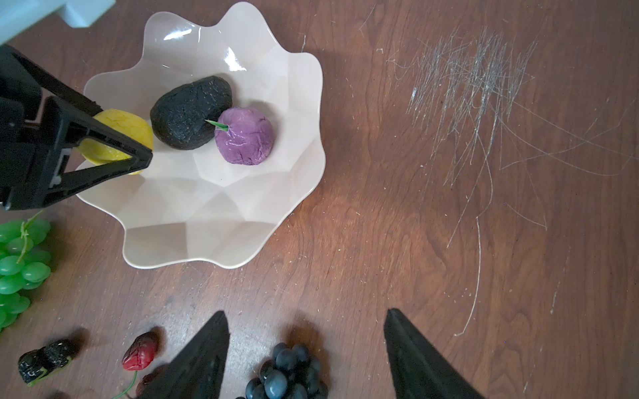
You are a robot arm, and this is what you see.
(1) If this photo were flipped top to bottom, which half would the lemon at <125, 122> appear in, right or left?
Solution: Left.
(2) If air were blown at the bowl at <200, 208> from the outside inward toward the photo's middle, which way would the bowl at <200, 208> be pushed, left or right?
Solution: Right.
